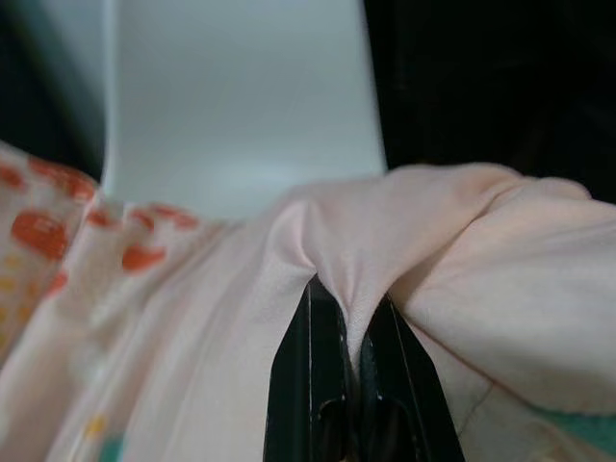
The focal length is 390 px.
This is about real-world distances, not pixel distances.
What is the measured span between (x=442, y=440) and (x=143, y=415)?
0.098 m

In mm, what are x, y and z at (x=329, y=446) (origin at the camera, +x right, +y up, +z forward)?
(4, -37, 66)

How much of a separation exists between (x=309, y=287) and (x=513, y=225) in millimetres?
57

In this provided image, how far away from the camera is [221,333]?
0.123 m

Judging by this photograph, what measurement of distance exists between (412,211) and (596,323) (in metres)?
0.048

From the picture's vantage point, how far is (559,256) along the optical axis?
0.091 metres

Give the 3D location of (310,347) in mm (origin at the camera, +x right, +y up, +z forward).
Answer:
(0, -24, 76)

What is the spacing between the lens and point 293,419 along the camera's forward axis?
6.4 cm

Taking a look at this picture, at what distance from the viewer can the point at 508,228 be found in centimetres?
10.3

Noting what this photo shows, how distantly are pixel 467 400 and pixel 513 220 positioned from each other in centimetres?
4.8

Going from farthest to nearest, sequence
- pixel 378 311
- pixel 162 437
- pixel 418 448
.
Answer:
1. pixel 162 437
2. pixel 378 311
3. pixel 418 448

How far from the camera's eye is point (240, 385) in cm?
10.5

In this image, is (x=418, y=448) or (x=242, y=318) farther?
(x=242, y=318)

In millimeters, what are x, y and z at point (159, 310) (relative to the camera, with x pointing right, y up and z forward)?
(-58, -33, 152)

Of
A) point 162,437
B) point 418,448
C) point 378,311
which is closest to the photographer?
point 418,448

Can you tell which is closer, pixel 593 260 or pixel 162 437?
pixel 593 260

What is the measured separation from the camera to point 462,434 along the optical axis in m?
0.083

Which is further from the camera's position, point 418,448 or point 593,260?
point 593,260

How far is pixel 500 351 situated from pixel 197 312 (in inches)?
3.95

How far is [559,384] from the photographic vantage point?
81 millimetres

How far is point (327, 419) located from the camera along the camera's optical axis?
0.067 m

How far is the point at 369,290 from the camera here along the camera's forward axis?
8.4cm
